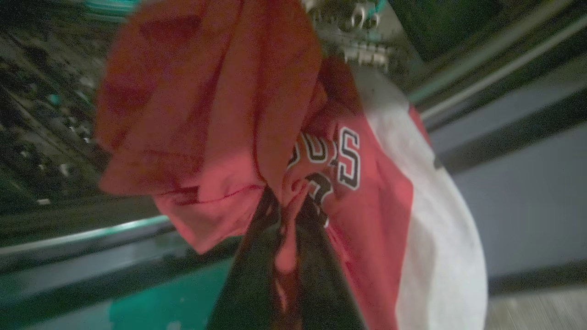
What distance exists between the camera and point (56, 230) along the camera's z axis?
11.5 centimetres

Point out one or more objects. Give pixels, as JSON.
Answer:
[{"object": "red jersey", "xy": [206, 114]}]
